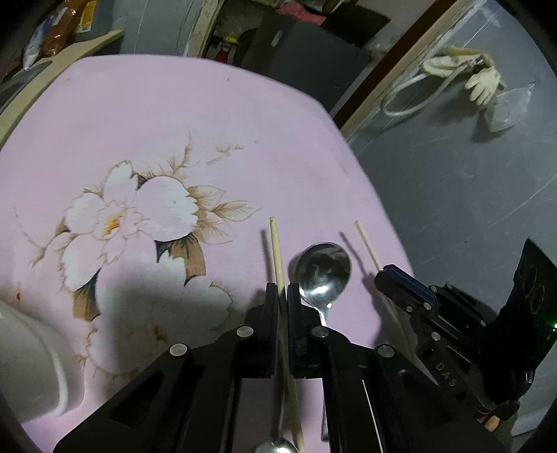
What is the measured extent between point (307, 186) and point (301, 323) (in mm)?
142

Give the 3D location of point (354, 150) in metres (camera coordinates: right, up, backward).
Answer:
(0.358, 0.407, -0.924)

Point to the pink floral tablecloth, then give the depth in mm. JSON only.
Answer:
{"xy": [174, 139], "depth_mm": 156}

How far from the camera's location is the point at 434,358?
9.2 centimetres

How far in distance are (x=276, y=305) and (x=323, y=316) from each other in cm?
5.8

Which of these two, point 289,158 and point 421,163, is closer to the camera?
point 289,158

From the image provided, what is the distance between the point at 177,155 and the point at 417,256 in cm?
83.3

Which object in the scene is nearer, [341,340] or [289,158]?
[341,340]

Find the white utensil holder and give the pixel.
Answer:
(28, 362)

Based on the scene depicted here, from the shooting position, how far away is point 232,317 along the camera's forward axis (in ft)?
0.40

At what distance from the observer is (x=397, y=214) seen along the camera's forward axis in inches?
30.67

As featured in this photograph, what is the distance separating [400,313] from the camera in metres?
0.18

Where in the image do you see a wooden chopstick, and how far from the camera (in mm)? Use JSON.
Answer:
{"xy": [275, 250], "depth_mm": 138}

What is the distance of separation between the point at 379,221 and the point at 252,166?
156 millimetres

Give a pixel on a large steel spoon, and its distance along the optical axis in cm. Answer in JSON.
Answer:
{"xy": [321, 270], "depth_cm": 14.3}

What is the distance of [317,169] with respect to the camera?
0.22 meters

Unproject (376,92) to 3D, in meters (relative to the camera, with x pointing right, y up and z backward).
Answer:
(0.396, 0.581, -0.663)

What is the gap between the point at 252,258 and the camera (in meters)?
0.14

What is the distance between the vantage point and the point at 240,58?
1092 millimetres

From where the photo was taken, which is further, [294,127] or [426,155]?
[426,155]

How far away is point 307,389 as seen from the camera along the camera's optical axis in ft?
0.39
